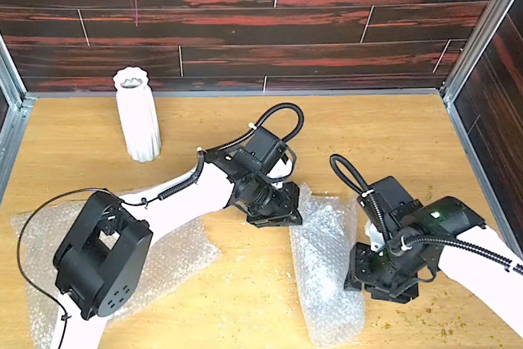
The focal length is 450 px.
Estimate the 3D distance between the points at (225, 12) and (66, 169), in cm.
52.8
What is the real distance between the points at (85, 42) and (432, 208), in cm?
86.9
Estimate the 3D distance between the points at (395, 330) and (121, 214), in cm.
60.0
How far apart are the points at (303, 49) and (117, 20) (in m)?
0.463
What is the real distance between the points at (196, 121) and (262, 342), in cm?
55.6
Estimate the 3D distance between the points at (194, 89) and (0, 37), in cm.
50.6
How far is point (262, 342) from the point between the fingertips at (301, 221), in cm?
23.2
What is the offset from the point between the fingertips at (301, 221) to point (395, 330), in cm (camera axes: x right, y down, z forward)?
16.8, 19.5, -3.6
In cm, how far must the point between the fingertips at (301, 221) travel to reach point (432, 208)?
33.3
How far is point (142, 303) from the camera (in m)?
0.859
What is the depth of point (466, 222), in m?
0.545
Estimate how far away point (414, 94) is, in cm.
123.0
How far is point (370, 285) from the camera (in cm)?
68.5
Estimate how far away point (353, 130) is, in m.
1.152
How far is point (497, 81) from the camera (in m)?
1.058
